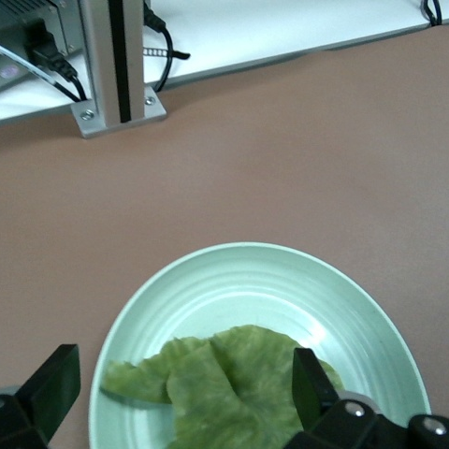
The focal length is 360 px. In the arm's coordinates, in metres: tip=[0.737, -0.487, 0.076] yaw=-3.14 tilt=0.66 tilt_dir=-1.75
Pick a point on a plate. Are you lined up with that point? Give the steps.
Plate: at (222, 287)
Going straight down, the gripper lands at: (180, 383)
Offset right in the image ≈ 0.028 m
Offset up in the image ≈ 0.067 m
Image right, in the arm's axes = (cos(yaw), sin(yaw)) = (cos(-3.14), sin(-3.14)) = (-1.000, -0.002)
Image up, in the arm's axes = (-sin(yaw), cos(yaw)) = (0.002, -1.000)
Move = offset right × image right + offset up × image up = 0.028 × (-1.000, -0.002) + 0.067 × (0.002, -1.000) = (-0.028, -0.067) m
Goal = tip + move = (0.737, -0.487) + (-0.028, -0.067) = (0.709, -0.554) m
Distance to move = √((-0.028)² + (-0.067)²) = 0.073 m
Lined up (within 0.02 m)? 0.073 ≥ 0.02, so no
